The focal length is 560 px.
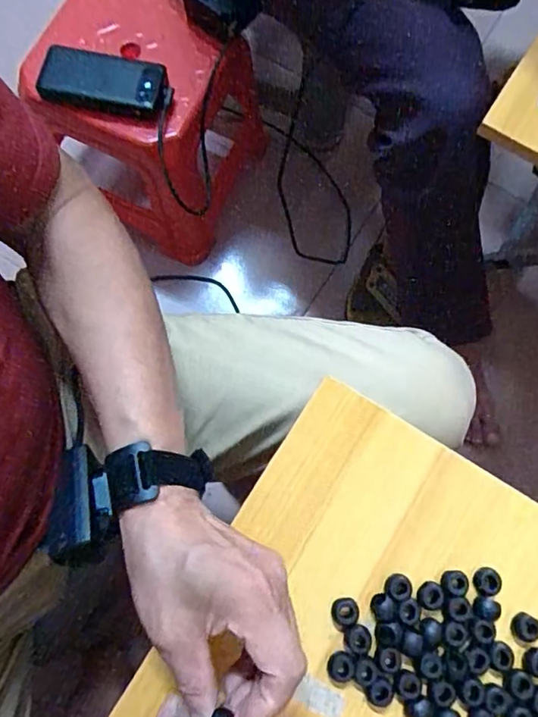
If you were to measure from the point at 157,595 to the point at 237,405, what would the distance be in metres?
0.174

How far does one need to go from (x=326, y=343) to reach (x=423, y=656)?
0.228m

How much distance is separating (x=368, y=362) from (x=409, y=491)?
101 mm

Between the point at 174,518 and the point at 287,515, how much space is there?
0.342 ft

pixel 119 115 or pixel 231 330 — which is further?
pixel 119 115

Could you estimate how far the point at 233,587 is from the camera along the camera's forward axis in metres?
0.283

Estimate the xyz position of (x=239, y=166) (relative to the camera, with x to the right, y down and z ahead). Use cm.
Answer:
(-5.6, -35.6, 103.3)

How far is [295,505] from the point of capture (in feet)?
1.305

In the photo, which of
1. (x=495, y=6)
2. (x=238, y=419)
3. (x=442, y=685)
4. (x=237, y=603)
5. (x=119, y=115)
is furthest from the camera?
(x=119, y=115)

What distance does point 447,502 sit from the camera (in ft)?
1.304

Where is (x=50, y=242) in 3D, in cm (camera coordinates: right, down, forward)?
(-14.4, -7.6, 36.8)

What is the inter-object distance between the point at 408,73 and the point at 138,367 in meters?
0.486

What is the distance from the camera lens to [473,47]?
21.63 inches

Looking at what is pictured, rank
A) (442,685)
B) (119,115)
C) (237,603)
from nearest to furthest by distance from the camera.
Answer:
(237,603) < (442,685) < (119,115)

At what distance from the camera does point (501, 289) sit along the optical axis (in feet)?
3.175

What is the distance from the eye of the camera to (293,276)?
0.962 meters

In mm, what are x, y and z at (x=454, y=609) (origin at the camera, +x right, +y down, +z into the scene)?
(123, 166, 369)

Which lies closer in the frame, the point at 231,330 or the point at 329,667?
the point at 329,667

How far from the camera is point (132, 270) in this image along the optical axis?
0.377 meters

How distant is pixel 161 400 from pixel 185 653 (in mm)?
145

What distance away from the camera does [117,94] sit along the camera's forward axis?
0.704 m

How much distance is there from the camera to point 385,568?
38.5 cm

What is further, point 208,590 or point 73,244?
point 73,244
